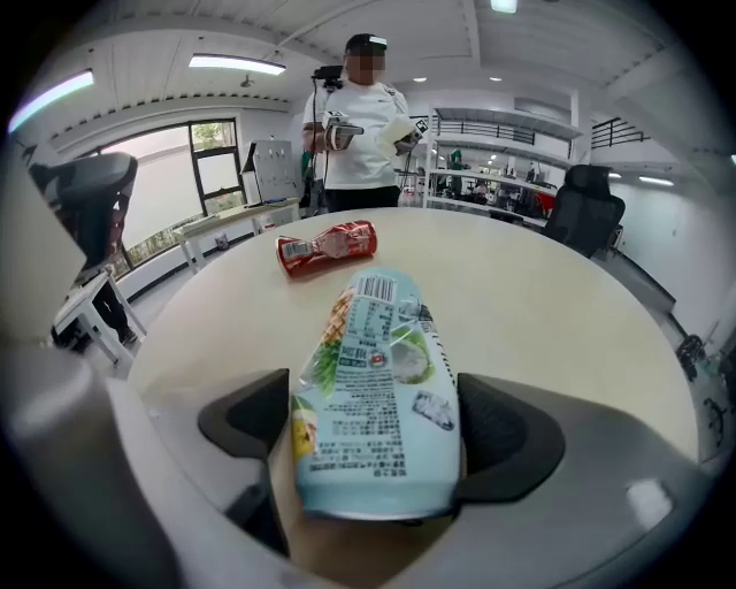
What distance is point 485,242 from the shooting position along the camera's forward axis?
33.6cm

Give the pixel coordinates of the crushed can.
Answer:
[374, 392]

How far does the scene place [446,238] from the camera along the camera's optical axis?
345 millimetres

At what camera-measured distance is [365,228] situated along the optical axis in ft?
0.787

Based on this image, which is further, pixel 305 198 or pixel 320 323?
pixel 305 198

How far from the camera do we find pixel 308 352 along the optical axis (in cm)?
12.3

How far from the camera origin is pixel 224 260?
29.4cm

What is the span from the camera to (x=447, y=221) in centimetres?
49.7

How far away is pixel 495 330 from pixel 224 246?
12.391 feet

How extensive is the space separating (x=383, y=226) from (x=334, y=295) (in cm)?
30.6

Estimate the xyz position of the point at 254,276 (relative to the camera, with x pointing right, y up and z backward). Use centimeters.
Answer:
(-18.0, 1.6, -22.9)

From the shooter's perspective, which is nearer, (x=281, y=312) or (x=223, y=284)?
(x=281, y=312)

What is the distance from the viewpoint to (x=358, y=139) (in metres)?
0.626

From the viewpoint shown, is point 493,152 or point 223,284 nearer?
point 223,284

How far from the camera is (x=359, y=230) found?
0.771 feet

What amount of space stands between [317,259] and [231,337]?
16.8 cm

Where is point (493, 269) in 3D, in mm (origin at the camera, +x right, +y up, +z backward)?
(178, 26, -227)

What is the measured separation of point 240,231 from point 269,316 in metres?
3.710
